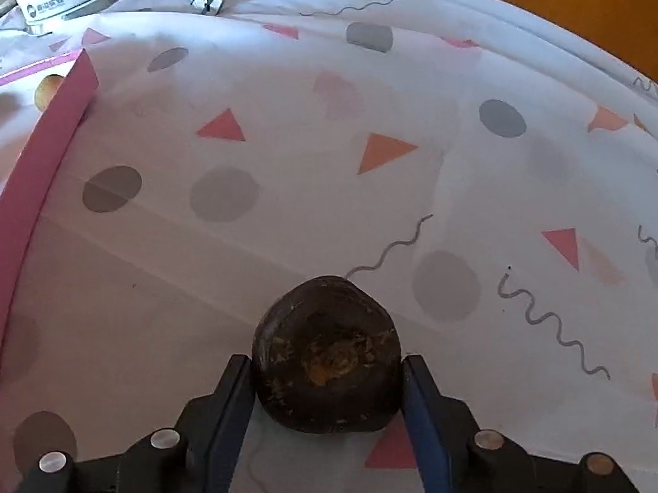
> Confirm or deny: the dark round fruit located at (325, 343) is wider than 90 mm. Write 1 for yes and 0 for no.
0
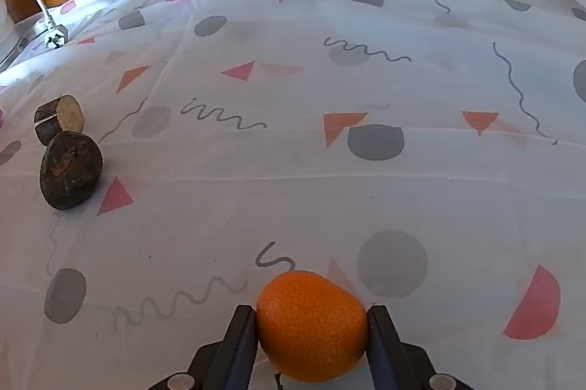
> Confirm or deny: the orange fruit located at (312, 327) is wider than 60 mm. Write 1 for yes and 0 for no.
0
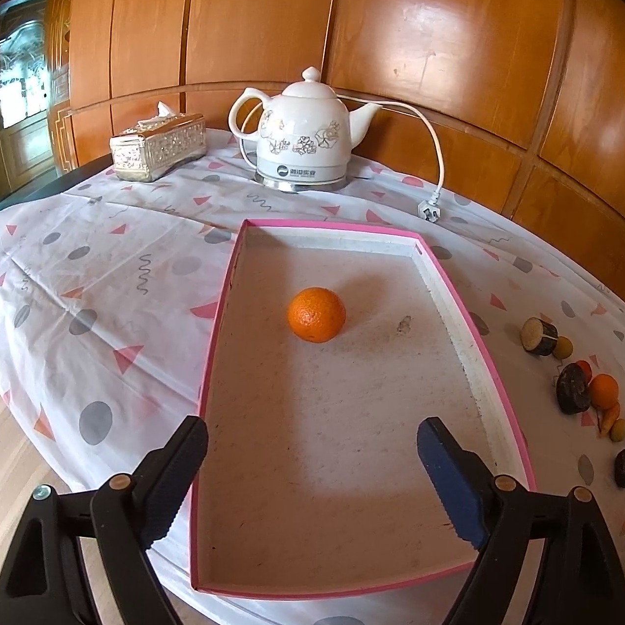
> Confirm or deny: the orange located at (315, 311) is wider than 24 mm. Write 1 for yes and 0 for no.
1
